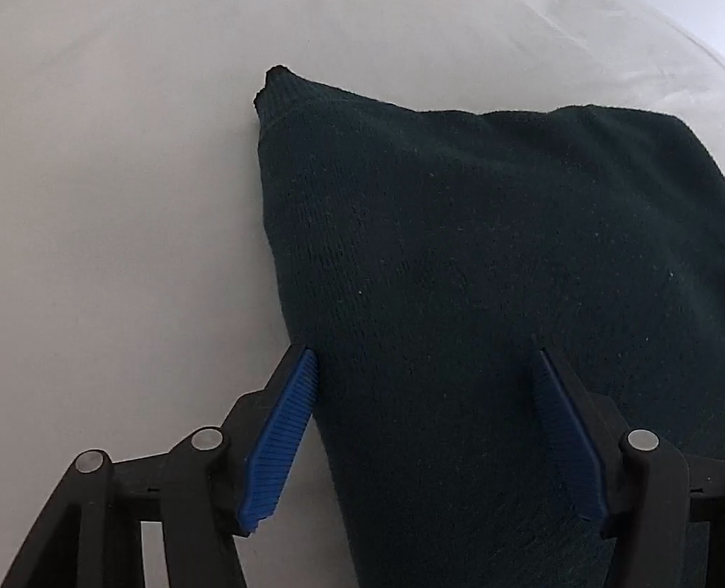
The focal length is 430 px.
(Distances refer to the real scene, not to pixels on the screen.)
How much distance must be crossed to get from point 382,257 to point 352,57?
175 millimetres

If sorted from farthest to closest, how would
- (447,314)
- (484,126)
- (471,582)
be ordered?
1. (484,126)
2. (447,314)
3. (471,582)

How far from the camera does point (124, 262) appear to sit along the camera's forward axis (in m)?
0.160

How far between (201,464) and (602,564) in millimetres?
109

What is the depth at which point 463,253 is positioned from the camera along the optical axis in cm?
14.0

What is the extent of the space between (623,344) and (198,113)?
0.230m

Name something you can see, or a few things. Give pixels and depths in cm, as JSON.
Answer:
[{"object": "dark green knit garment", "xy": [479, 268], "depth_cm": 13.8}]

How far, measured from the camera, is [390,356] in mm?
124

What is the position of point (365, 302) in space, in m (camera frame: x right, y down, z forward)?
(0.001, 0.002, 0.133)

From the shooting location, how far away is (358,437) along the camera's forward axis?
4.56 inches

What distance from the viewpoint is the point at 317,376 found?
0.123 m

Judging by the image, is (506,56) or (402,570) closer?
(402,570)

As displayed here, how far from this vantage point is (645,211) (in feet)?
0.511

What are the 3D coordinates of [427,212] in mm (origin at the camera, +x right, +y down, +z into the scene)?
(23, -29, 149)

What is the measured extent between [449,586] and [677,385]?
0.104m

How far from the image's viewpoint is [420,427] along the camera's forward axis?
115 millimetres

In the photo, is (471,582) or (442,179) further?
(442,179)

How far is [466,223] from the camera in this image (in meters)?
0.147
